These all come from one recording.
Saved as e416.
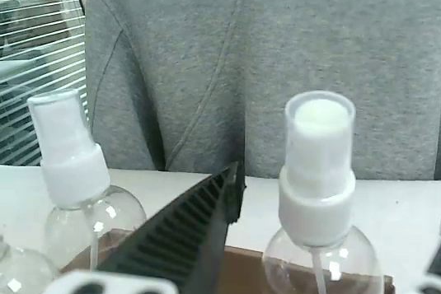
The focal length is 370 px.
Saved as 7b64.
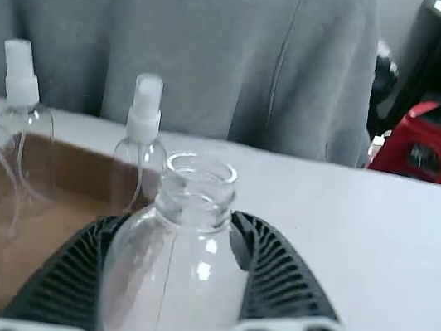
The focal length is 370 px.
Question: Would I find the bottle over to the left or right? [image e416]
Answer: Right

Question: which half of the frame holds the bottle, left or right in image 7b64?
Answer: Left

